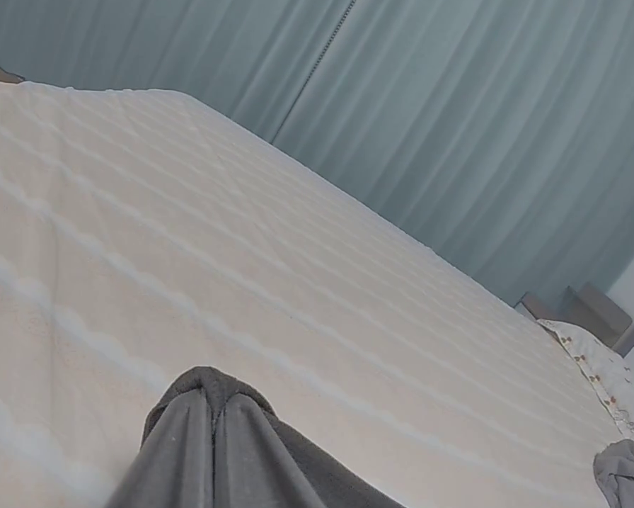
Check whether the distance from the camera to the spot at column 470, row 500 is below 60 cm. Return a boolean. True
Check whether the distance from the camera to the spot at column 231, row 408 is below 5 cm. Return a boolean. False
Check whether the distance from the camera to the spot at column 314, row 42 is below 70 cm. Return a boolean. False
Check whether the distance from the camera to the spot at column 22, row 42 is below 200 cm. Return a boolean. True
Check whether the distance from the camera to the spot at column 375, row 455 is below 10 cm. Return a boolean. False
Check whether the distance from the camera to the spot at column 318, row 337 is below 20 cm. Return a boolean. False
